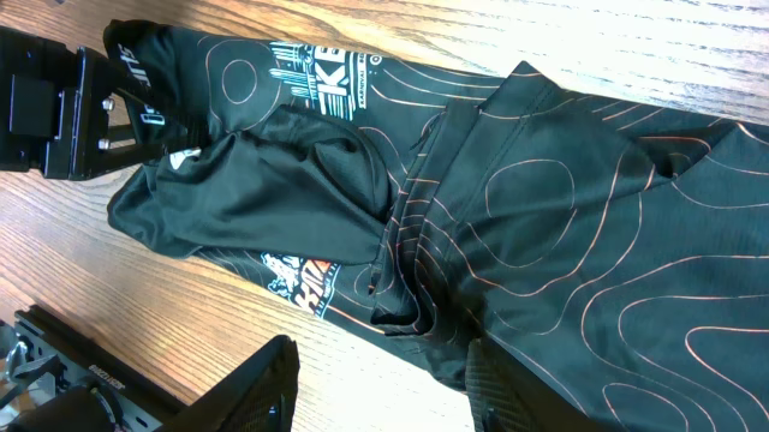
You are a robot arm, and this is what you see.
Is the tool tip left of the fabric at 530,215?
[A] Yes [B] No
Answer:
A
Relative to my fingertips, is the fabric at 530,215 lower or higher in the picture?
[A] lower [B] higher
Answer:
B
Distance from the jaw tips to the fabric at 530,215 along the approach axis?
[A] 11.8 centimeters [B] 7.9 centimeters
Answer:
A
